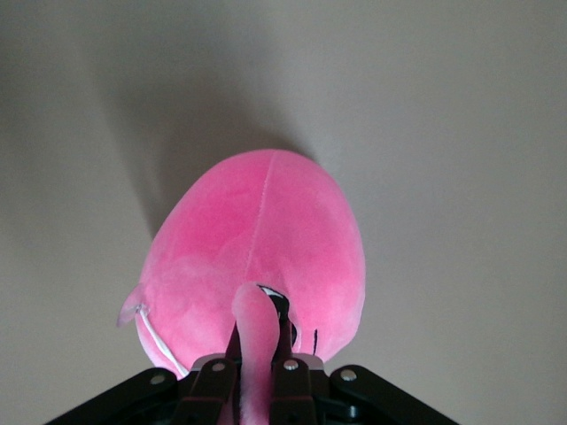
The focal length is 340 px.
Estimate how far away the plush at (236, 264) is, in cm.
20.3
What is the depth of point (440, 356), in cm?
36.2
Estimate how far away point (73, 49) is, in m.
0.27
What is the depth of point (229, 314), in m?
0.16
